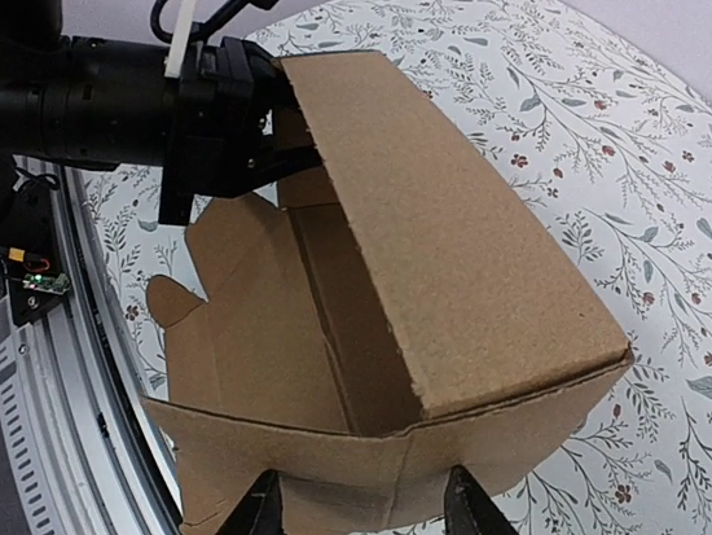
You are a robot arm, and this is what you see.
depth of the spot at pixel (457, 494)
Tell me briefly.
Roughly 7.9 cm.
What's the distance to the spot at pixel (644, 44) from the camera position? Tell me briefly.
About 47.4 cm from the camera.
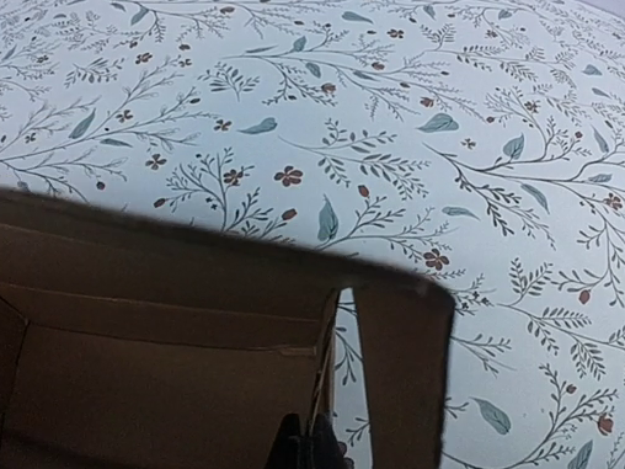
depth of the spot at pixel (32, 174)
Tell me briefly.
Roughly 26.6 cm.
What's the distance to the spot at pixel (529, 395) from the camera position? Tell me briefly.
About 19.4 cm from the camera.
